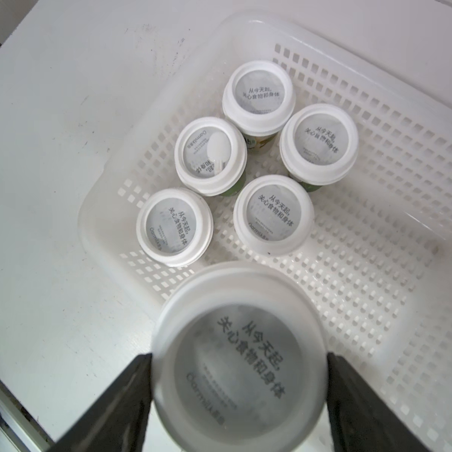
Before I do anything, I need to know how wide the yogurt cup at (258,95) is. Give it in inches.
The yogurt cup at (258,95): about 2.6 in.
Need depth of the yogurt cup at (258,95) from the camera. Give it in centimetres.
24.7 cm or so.
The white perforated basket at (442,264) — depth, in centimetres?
27.4 cm from the camera.
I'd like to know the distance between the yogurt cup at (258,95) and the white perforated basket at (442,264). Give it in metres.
0.257 m or so.
